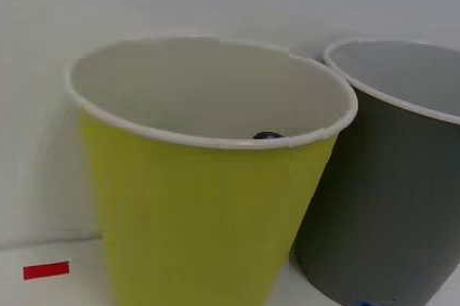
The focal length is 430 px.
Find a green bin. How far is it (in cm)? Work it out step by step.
Position in the image: (207, 228)
Edges: (96, 212), (327, 160)
Span in the image = √((327 - 96)² + (212 - 160)²) = 237 px
True span ≈ 17.0 cm
Distance from the camera = focal length · true span / span in the image = 430 · 17.0 / 237 = 30.8 cm
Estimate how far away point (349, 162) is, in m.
0.365
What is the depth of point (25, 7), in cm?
32.8
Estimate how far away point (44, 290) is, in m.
0.431
